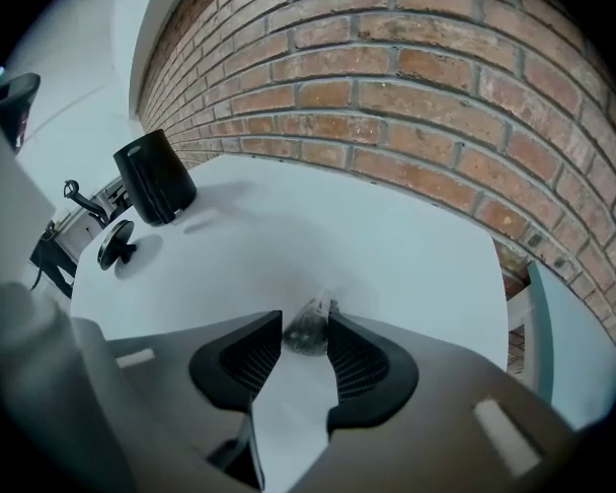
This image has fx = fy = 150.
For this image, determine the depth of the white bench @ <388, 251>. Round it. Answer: Roughly 16 cm.
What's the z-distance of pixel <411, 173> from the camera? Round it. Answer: 21 cm or so.
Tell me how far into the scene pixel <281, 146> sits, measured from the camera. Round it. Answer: Depth: 32 cm.
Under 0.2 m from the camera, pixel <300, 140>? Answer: no
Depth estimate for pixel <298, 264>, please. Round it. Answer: About 16 cm from the camera.
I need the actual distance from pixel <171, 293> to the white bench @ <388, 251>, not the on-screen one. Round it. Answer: Estimated: 25 cm.
